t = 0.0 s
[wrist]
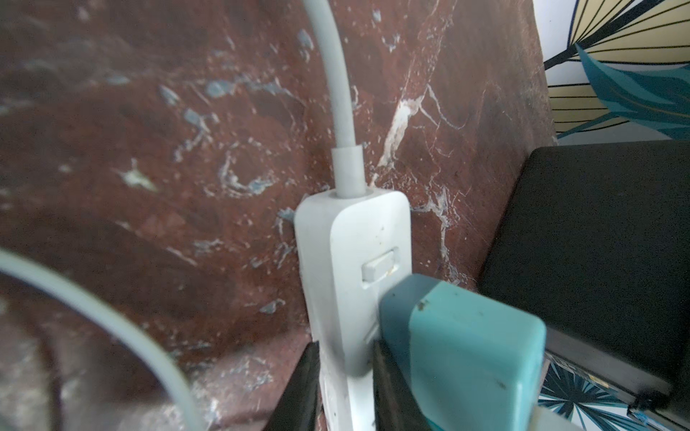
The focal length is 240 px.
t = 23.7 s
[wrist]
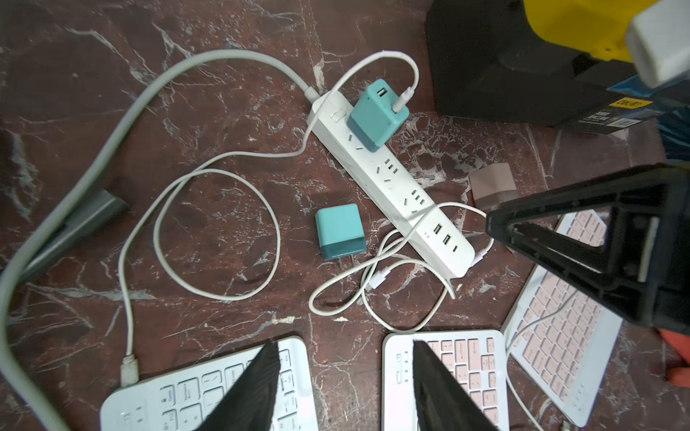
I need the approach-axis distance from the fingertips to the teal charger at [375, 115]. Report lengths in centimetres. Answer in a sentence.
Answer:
The teal charger at [375, 115] is 16.2cm ahead.
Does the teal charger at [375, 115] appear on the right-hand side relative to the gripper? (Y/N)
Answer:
Y
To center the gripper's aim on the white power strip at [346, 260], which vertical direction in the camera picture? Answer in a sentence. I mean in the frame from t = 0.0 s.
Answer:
Camera frame says up.
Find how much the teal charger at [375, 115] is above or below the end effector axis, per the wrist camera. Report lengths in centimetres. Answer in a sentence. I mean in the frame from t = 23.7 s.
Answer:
You need 6.5cm up.
